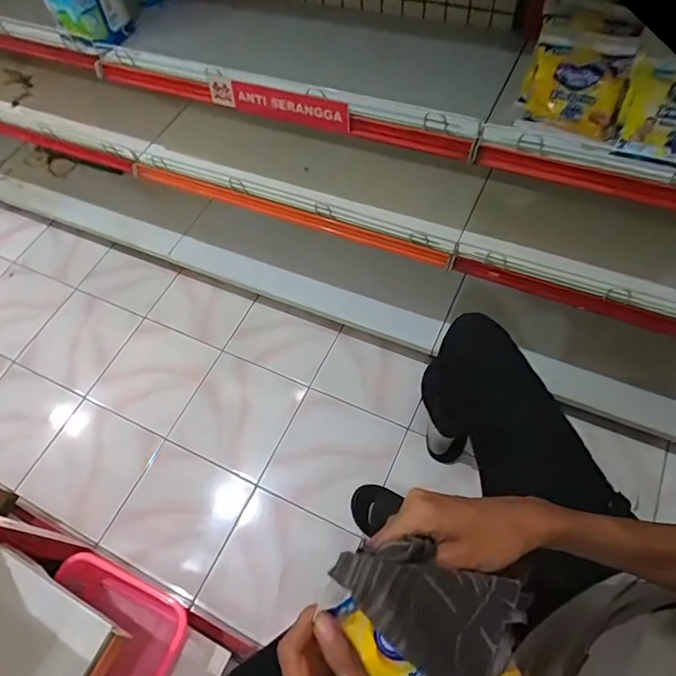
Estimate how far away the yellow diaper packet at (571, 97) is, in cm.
77.2
